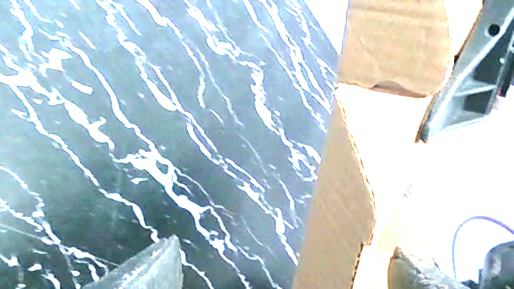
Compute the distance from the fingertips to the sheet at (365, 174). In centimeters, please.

3.4 cm

